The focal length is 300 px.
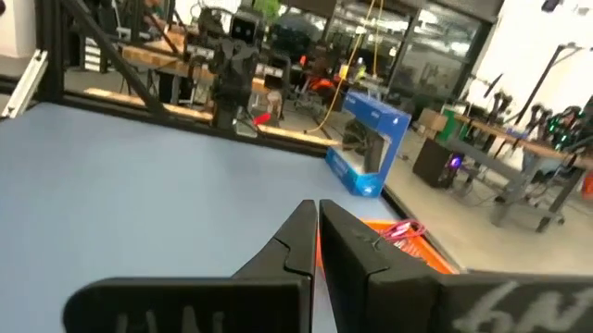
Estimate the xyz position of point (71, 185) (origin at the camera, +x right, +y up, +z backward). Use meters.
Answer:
(-0.317, -0.029, -0.425)

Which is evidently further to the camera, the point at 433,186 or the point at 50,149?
the point at 433,186

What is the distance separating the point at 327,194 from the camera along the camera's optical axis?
61.4 centimetres

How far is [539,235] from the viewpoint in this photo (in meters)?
2.694

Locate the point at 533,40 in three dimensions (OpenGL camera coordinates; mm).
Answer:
(2805, 1472, -3503)

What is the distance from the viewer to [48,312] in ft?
0.825

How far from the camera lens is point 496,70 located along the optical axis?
388.2 cm

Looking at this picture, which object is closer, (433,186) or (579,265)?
(579,265)

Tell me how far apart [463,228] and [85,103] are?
104.08 inches

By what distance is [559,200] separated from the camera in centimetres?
280.1

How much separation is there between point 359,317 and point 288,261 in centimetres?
2.1

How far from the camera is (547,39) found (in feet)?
11.094

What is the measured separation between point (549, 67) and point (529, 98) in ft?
1.214

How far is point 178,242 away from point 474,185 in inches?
142.37

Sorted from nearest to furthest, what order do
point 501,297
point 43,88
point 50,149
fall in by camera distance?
point 501,297, point 50,149, point 43,88

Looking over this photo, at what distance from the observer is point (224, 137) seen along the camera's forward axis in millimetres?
768

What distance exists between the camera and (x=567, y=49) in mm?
3197
